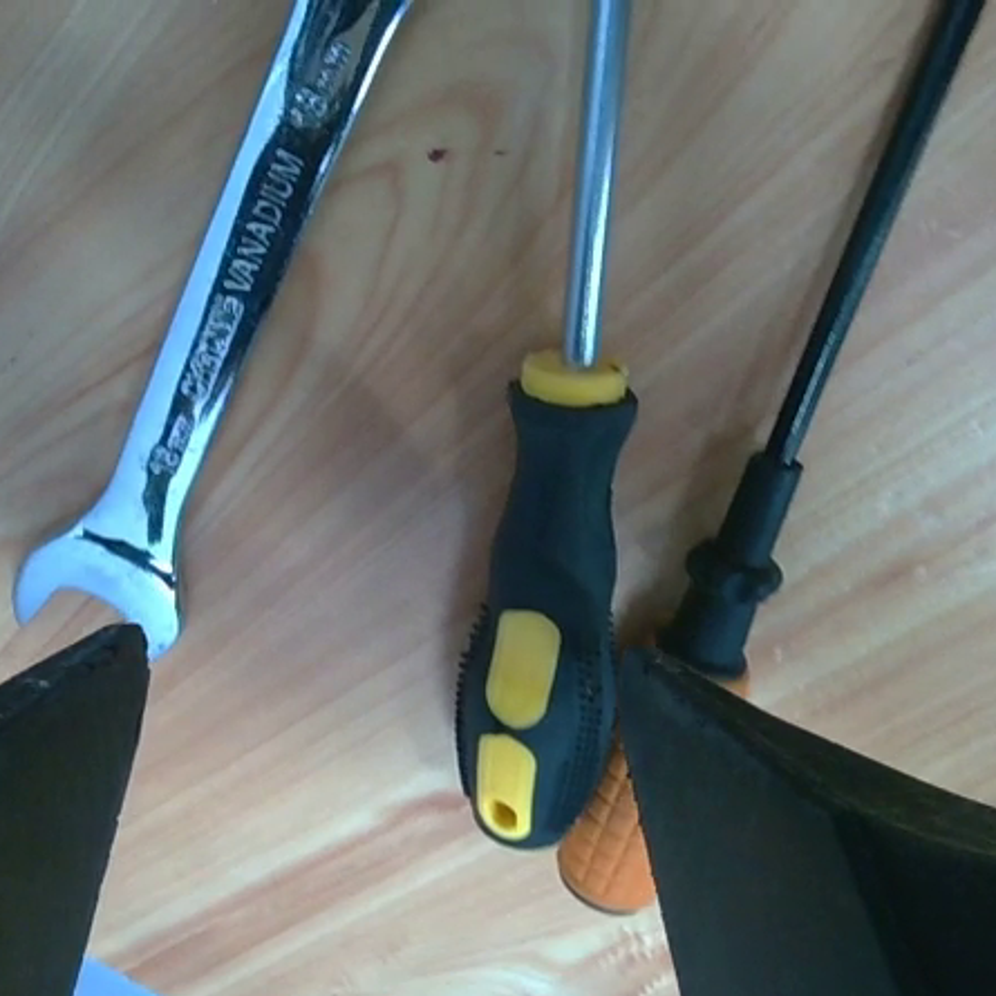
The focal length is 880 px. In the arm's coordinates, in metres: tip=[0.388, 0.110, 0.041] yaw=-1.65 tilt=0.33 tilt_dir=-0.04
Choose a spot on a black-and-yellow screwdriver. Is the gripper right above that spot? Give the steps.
Black-and-yellow screwdriver: pixel (549, 650)
Where the gripper would land: (384, 566)
Gap right in the image ≈ 0.030 m
Gap up in the image ≈ -0.002 m
Image right, in the arm's axes = (cos(yaw), sin(yaw)) = (cos(-1.65), sin(-1.65)) = (-0.079, -0.997)
Image up, in the arm's axes = (-sin(yaw), cos(yaw)) = (0.997, -0.079)
Move = gap right × image right + gap up × image up = 0.030 × (-0.079, -0.997) + (-0.002) × (0.997, -0.079) = (-0.004, -0.030) m
New position = tip + move = (0.388, 0.110) + (-0.004, -0.030) = (0.384, 0.080) m
Distance to move = √((-0.004)² + (-0.030)²) = 0.030 m
Lined up (within 0.02 m)? 0.030 ≥ 0.02, so no
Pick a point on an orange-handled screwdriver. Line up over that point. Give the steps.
Orange-handled screwdriver: pixel (605, 847)
Where the gripper would land: (384, 566)
Gap right in the image ≈ 0.049 m
Gap up in the image ≈ -0.055 m
Image right, in the arm's axes = (cos(yaw), sin(yaw)) = (cos(-1.65), sin(-1.65)) = (-0.079, -0.997)
Image up, in the arm's axes = (-sin(yaw), cos(yaw)) = (0.997, -0.079)
Move = gap right × image right + gap up × image up = 0.049 × (-0.079, -0.997) + (-0.055) × (0.997, -0.079) = (-0.059, -0.045) m
New position = tip + move = (0.388, 0.110) + (-0.059, -0.045) = (0.329, 0.065) m
Distance to move = √((-0.059)² + (-0.045)²) = 0.074 m
Lined up to begin with (within 0.02 m)? 0.074 ≥ 0.02, so no
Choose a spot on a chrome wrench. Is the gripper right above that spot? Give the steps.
Chrome wrench: pixel (224, 336)
Where the gripper would land: (384, 566)
Gap right in the image ≈ -0.027 m
Gap up in the image ≈ 0.047 m
Image right, in the arm's axes = (cos(yaw), sin(yaw)) = (cos(-1.65), sin(-1.65)) = (-0.079, -0.997)
Image up, in the arm's axes = (-sin(yaw), cos(yaw)) = (0.997, -0.079)
Move = gap right × image right + gap up × image up = -0.027 × (-0.079, -0.997) + 0.047 × (0.997, -0.079) = (0.049, 0.023) m
New position = tip + move = (0.388, 0.110) + (0.049, 0.023) = (0.437, 0.133) m
Distance to move = √(0.049² + 0.023²) = 0.054 m
Lined up (within 0.02 m)? 0.054 ≥ 0.02, so no
